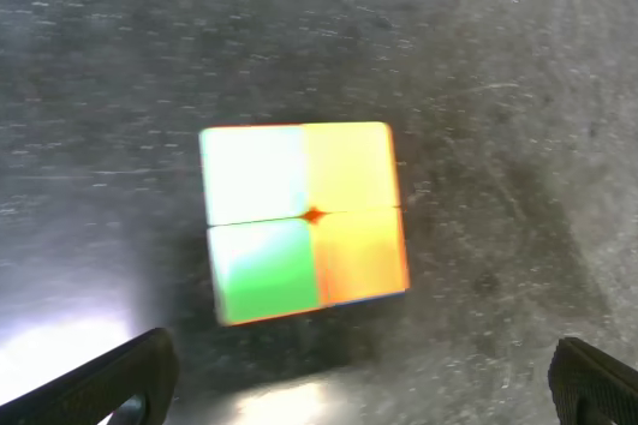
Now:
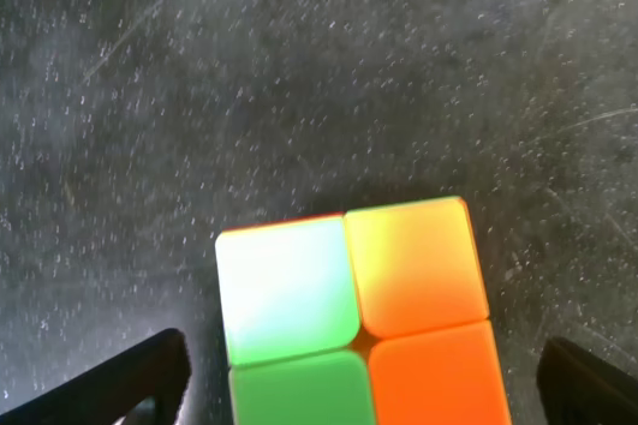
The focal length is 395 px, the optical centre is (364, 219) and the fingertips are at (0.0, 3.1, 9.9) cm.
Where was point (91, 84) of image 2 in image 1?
out of view
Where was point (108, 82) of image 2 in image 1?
out of view
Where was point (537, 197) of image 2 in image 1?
[437, 142]
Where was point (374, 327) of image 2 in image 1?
[320, 205]
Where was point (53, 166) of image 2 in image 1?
[12, 63]
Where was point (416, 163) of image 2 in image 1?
[349, 105]
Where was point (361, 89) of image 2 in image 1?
[307, 36]
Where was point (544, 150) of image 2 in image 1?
[447, 107]
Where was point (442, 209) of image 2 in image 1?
[373, 129]
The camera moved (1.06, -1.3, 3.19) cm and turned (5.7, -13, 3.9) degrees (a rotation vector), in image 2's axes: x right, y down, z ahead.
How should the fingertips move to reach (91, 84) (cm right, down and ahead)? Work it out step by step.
In image 1: out of view, so can't triangulate
Depth by eye ≈ 12.3 cm
Right of the camera = (x − centre x) × depth / focal length = (91 − 364) × 12.3 / 395 = -8.5 cm
Down from the camera = (y − centre y) × depth / focal length = (84 − 219) × 12.3 / 395 = -4.2 cm
Offset = (right, down, depth) − fingertips = (-8.5, -4.2, 12.3) − (0.0, 3.1, 9.9) = (-8.5, -7.3, 2.4) cm
Would the fingertips close on that exact spot? no
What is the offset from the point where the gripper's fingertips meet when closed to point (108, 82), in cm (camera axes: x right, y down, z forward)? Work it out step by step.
In image 1: out of view, so can't triangulate
Depth by eye ≈ 12.4 cm
Right of the camera = (x − centre x) × depth / focal length = (108 − 364) × 12.4 / 395 = -8.0 cm
Down from the camera = (y − centre y) × depth / focal length = (82 − 219) × 12.4 / 395 = -4.3 cm
Offset = (right, down, depth) − fingertips = (-8.0, -4.3, 12.4) − (0.0, 3.1, 9.9) = (-8.0, -7.4, 2.5) cm
Would the fingertips close on that exact spot? no
